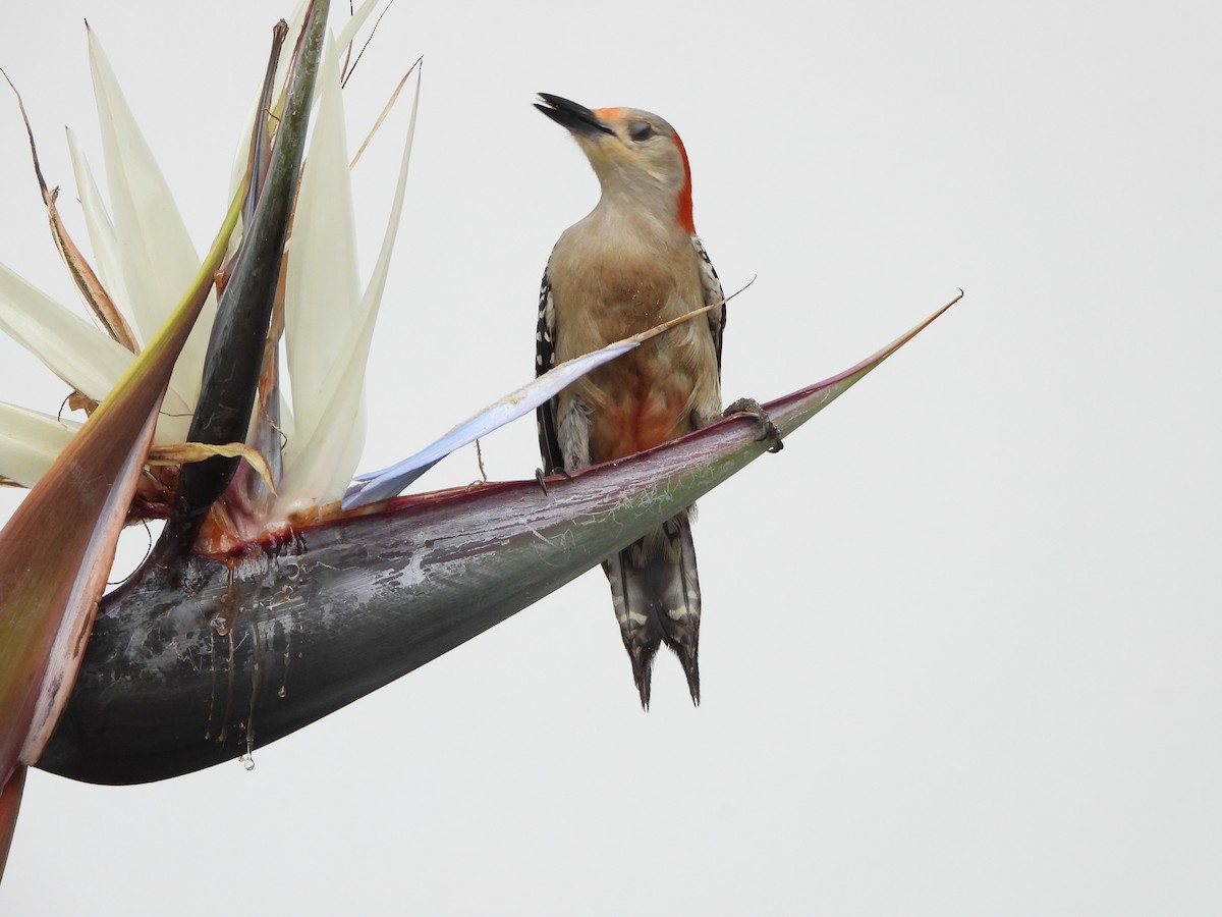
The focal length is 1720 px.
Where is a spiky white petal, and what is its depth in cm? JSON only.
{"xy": [343, 377], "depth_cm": 49.3}
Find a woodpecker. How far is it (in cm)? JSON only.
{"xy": [643, 381], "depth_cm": 70.2}
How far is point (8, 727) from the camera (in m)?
0.452
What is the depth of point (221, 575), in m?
0.482
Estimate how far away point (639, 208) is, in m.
0.702
